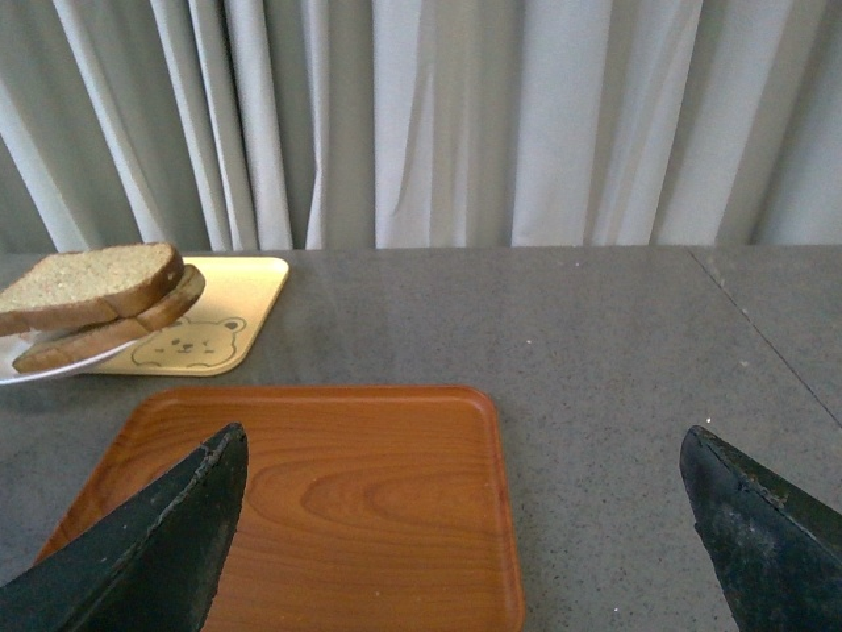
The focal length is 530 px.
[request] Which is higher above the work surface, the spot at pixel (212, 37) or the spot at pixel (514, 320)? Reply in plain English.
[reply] Of the spot at pixel (212, 37) and the spot at pixel (514, 320), the spot at pixel (212, 37) is higher.
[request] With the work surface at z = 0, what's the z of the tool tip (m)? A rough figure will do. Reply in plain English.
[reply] The tool tip's height over the work surface is 0.24 meters.
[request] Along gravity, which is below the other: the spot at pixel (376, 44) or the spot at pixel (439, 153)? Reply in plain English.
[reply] Of the spot at pixel (376, 44) and the spot at pixel (439, 153), the spot at pixel (439, 153) is lower.
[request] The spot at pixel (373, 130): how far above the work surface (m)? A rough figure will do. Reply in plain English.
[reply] The spot at pixel (373, 130) is 0.16 meters above the work surface.
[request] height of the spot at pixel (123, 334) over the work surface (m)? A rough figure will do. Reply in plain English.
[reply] The spot at pixel (123, 334) is 0.08 meters above the work surface.
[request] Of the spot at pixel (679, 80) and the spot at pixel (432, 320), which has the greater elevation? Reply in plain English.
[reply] The one that's higher is the spot at pixel (679, 80).
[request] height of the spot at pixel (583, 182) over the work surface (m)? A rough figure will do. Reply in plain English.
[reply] Measured up from the work surface, the spot at pixel (583, 182) is at 0.10 meters.
